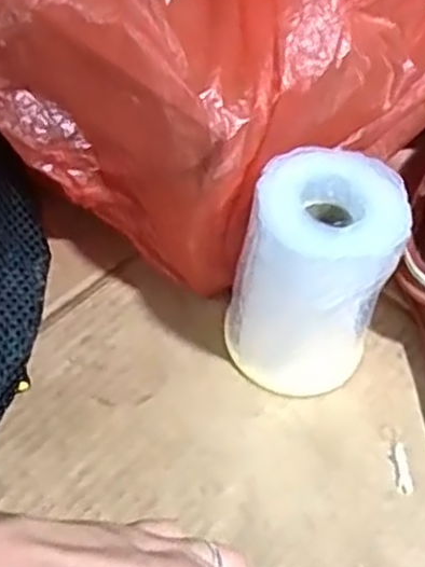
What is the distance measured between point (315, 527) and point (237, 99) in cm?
18.9

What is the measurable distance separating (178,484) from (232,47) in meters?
0.195

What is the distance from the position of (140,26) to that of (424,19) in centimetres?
14.6

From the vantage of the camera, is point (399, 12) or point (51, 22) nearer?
point (51, 22)

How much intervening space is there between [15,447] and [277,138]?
18.5cm

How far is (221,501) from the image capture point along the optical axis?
35.0 centimetres

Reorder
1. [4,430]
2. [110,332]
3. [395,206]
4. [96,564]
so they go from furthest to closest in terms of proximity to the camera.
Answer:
[110,332], [4,430], [395,206], [96,564]

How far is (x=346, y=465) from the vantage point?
0.364 m

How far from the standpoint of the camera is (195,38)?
0.324 metres

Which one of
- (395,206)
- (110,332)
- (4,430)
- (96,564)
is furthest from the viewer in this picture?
(110,332)

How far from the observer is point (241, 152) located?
326mm

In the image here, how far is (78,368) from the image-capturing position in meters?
0.381

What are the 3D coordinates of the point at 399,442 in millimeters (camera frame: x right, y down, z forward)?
(88, 74, 371)

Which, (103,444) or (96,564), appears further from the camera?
(103,444)

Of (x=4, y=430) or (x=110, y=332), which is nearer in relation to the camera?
(x=4, y=430)

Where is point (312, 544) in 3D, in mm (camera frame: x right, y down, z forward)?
(43, 113, 342)

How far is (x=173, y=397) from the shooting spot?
14.81 inches

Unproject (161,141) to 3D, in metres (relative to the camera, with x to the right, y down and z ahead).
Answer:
(-0.023, -0.063, 0.335)

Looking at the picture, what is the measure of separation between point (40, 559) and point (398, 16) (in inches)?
11.51

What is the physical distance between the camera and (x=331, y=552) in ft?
1.118

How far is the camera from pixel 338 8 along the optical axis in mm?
326

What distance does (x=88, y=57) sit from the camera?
33.8 cm

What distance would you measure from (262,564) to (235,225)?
150 mm
